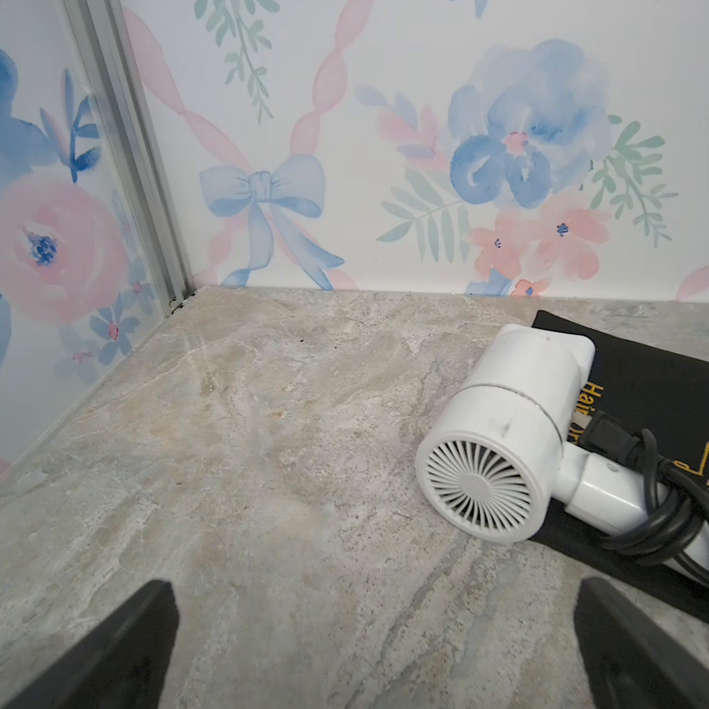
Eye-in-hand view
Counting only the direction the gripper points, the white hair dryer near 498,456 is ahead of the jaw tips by 8.9 cm.
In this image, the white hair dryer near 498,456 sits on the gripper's right.
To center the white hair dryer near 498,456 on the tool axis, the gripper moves 5.6 cm right and 3.5 cm down.
